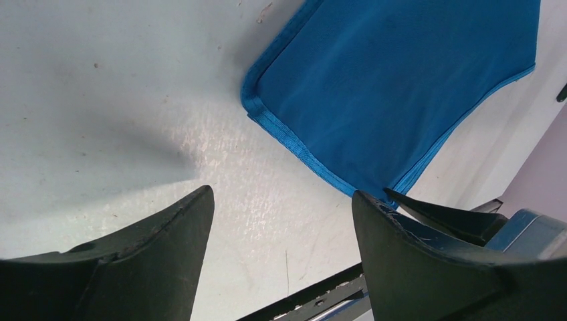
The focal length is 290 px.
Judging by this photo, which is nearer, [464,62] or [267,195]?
[267,195]

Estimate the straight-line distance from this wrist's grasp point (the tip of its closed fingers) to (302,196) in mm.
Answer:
76

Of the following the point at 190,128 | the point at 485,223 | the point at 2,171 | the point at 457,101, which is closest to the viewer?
the point at 2,171

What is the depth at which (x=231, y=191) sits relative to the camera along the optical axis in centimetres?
17.7

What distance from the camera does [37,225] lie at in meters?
0.122

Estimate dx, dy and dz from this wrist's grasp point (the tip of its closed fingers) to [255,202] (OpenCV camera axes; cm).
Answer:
(-1.9, 1.0, 4.6)

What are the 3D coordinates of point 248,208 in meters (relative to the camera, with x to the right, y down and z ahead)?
(-0.025, 0.032, 0.195)

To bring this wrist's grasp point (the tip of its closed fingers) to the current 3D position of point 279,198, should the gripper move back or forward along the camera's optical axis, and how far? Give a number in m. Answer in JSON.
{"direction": "forward", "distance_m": 0.058}

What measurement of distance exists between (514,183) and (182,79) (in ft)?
2.789

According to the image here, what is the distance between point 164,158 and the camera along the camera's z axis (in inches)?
5.53

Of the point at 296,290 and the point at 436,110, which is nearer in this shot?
the point at 436,110

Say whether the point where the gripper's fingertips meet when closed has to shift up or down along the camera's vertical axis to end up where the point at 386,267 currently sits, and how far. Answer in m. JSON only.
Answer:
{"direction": "down", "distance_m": 0.019}

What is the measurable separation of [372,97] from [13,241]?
214 millimetres

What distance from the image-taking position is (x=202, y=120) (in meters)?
0.142

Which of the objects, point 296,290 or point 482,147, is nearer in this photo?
point 296,290

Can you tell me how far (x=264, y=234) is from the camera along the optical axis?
21.8 centimetres

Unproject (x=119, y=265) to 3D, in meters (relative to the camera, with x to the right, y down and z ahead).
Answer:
(-0.038, 0.024, 0.066)

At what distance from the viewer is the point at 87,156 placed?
0.394 feet

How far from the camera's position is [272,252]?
23.7 cm

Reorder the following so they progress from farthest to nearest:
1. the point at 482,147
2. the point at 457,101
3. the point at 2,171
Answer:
the point at 482,147
the point at 457,101
the point at 2,171

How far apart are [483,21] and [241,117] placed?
9.21 inches

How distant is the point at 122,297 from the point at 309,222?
191 millimetres

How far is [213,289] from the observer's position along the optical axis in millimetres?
216

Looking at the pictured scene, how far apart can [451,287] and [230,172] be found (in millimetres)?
129

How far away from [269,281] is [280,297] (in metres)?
0.041

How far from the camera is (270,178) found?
7.53 inches

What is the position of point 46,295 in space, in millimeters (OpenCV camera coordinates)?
(-42, 24, 50)
